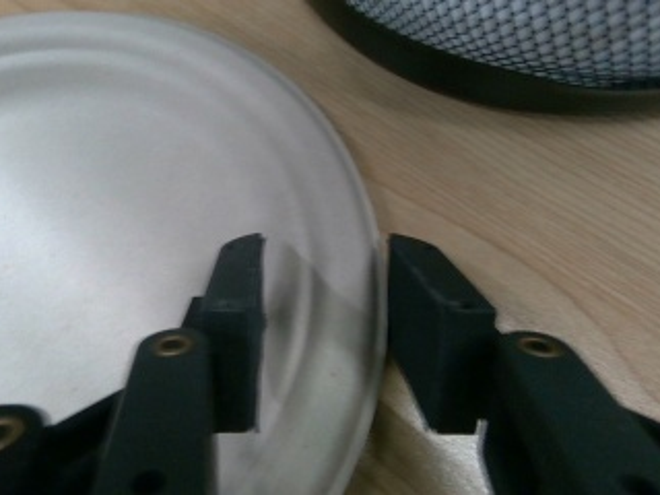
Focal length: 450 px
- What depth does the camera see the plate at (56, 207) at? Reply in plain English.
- It's 11.9 cm away.
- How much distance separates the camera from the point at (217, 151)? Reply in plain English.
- Roughly 12.7 cm.
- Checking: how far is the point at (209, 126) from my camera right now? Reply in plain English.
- Roughly 12.9 cm.
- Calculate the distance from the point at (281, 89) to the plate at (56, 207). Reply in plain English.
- My estimate is 7.2 cm.
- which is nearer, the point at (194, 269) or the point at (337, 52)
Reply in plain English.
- The point at (194, 269) is in front.
